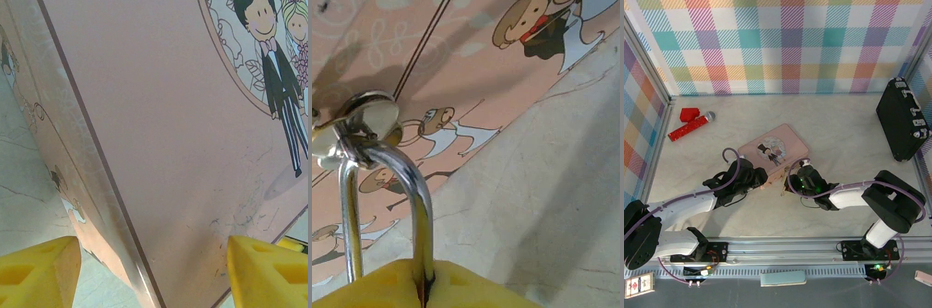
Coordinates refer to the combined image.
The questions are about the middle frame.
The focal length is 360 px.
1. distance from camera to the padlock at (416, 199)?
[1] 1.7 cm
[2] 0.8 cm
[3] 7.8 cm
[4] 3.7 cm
3
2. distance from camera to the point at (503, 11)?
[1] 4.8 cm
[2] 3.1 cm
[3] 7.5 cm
3
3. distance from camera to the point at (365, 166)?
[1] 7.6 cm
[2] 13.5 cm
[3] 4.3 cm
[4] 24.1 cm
1
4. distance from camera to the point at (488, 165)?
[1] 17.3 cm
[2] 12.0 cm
2
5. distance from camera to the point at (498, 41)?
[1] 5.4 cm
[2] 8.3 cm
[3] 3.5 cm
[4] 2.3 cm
2
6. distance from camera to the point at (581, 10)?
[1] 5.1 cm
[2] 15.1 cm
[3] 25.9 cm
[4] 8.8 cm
4
